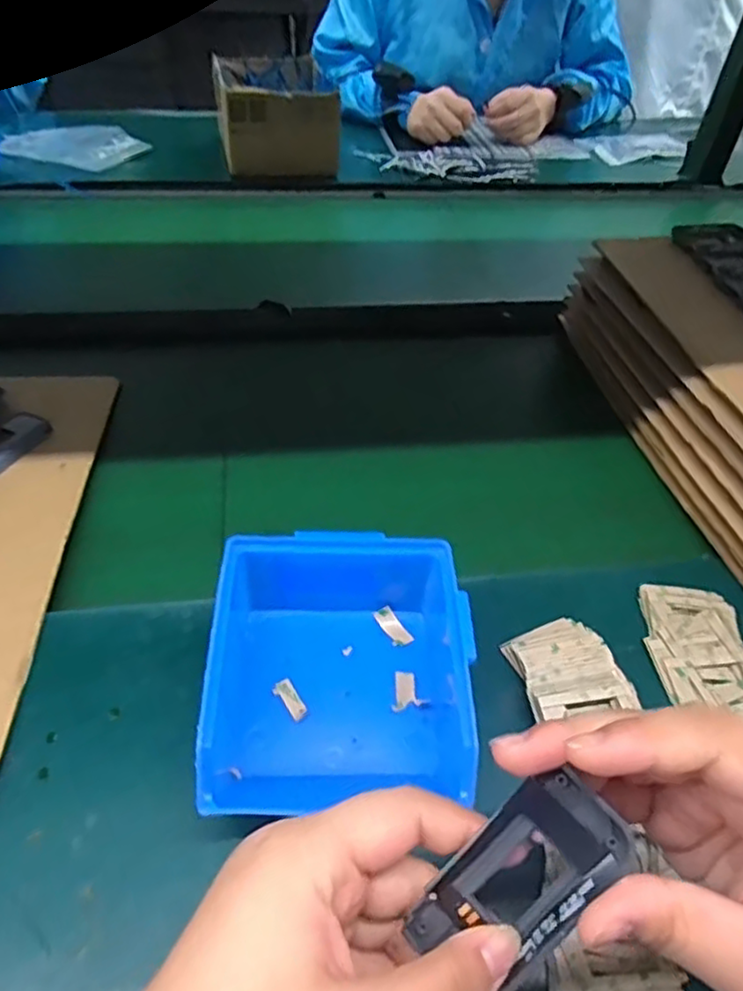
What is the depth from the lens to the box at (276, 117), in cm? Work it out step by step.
Edges: (217, 117), (341, 117)
Physical size across the view ≈ 17.6 cm
Size in the image = 341 − 217 = 124 px
Focal length ≈ 650 px
Depth = focal length × physical size / size in the image = 650 × 17.6 / 124 = 92.3 cm
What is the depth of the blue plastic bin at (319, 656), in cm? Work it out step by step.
Edges: (317, 532), (317, 811)
Physical size across the view ≈ 14.5 cm
Size in the image = 811 − 532 = 279 px
Depth = focal length × physical size / size in the image = 650 × 14.5 / 279 = 33.8 cm
